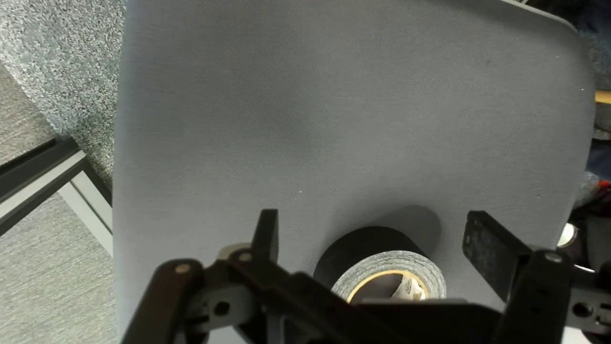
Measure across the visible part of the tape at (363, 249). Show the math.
Real size: about 10.7 cm
Edges: (316, 266), (431, 261)
Size in the image = sqrt((431 - 316)^2 + (266 - 261)^2) = 115 px
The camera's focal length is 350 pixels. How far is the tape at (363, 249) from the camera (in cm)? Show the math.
Depth = focal length * real size / size in the image = 350 * 10.7 / 115 = 32.6 cm
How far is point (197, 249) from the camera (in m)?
0.321
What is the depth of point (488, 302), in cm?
40.7
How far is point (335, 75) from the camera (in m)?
0.289
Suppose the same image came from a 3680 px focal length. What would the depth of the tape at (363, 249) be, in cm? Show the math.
Depth = focal length * real size / size in the image = 3680 * 10.7 / 115 = 342.4 cm
